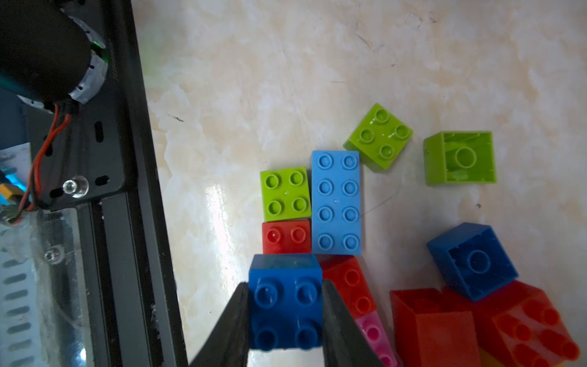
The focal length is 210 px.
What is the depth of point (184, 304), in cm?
15.1
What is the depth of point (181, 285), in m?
0.153
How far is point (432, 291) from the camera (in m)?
0.141
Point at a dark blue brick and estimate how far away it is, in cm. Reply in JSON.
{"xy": [285, 305], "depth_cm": 8.4}
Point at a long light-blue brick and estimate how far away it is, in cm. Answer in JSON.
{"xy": [336, 203], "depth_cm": 13.4}
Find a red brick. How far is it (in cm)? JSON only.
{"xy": [285, 236], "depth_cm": 13.4}
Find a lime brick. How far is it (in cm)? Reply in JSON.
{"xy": [285, 194], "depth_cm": 13.6}
